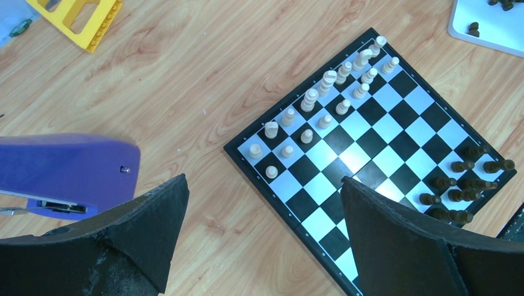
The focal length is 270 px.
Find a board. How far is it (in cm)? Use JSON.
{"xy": [392, 144], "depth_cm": 36.1}
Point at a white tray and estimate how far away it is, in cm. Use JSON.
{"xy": [501, 24], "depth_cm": 40.9}
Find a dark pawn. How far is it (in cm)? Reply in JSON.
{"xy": [430, 200], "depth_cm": 33.6}
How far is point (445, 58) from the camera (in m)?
0.402
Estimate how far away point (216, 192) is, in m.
0.365
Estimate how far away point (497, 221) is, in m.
0.361
